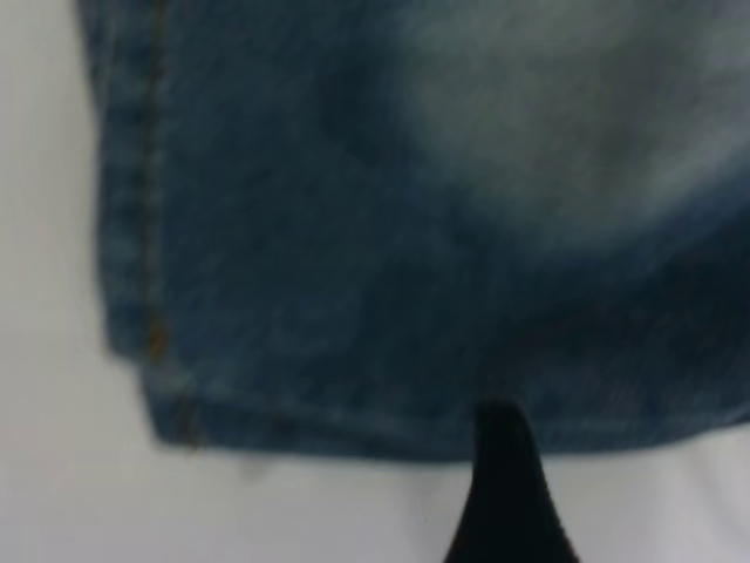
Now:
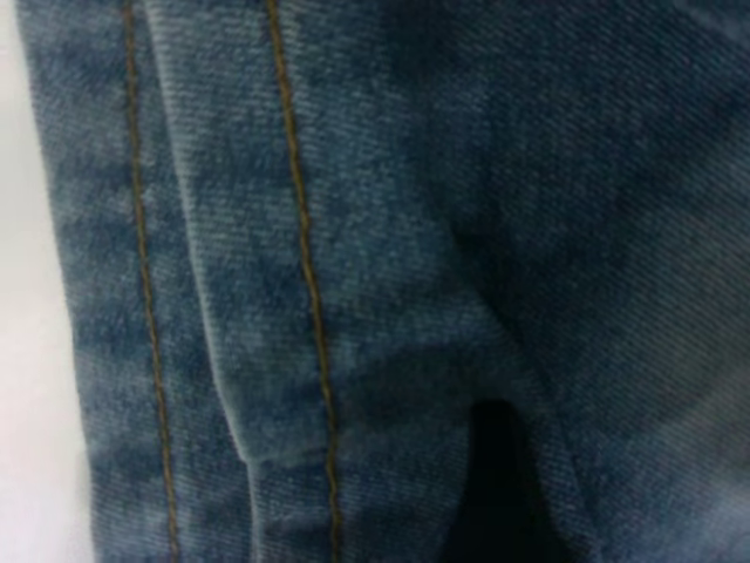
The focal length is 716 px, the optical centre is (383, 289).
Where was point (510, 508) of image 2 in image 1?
on the gripper
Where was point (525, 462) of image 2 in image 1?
on the gripper
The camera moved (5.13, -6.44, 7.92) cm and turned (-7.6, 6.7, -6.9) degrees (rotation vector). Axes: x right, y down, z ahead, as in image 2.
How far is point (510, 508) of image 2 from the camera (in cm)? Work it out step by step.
Same point in image 1: it moves with the camera, so can't triangulate
Estimated depth ≈ 9.2 cm
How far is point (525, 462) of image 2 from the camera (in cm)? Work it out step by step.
Same point in image 1: it moves with the camera, so can't triangulate
Estimated depth ≈ 10.4 cm
